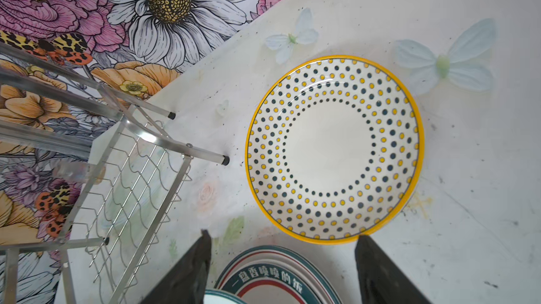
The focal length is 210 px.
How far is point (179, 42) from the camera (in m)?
0.50
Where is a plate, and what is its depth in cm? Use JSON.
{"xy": [334, 144], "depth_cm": 27.3}
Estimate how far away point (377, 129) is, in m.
0.25
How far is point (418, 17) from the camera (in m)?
0.30
